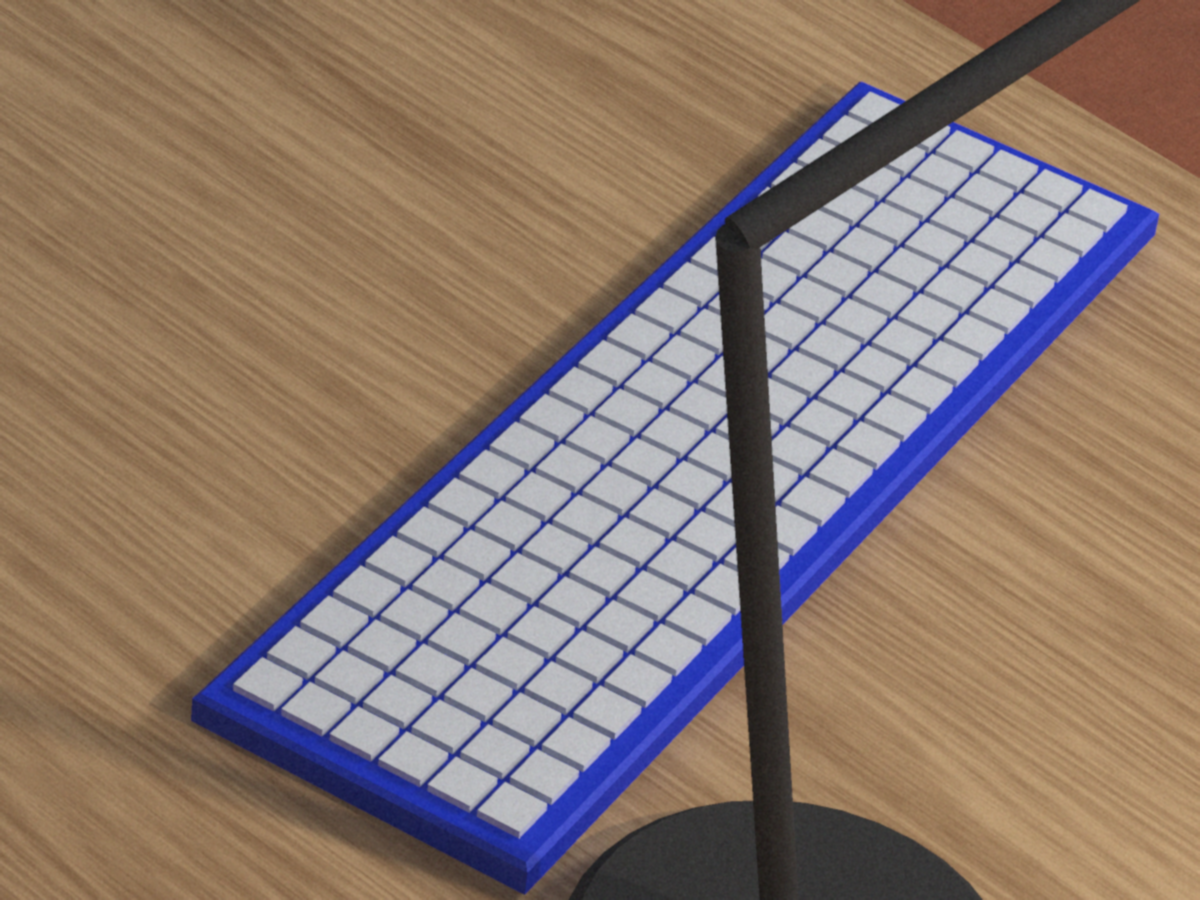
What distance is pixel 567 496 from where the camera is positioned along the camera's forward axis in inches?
69.03

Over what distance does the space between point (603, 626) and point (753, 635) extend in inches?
8.96

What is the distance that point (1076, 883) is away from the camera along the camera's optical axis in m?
1.656

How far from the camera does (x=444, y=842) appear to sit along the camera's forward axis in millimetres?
1634

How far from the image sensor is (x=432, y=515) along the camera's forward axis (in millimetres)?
1738

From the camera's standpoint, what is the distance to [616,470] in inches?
69.47

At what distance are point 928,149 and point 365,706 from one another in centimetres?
38.0

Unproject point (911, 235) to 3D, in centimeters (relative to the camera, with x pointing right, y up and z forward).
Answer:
(11.4, 7.9, 188.6)

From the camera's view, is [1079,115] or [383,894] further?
[1079,115]

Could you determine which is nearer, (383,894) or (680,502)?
(383,894)

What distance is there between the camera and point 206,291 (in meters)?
1.845

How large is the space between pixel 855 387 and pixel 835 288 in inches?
2.23

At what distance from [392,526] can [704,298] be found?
0.559ft

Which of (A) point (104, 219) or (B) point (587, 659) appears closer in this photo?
(B) point (587, 659)

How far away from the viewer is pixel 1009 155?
192.4 centimetres

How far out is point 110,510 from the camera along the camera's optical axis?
1.750 m

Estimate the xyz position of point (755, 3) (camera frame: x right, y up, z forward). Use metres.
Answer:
(0.061, 0.175, 2.013)

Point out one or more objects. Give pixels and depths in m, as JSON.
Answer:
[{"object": "keyboard", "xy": [621, 500], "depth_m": 1.753}]
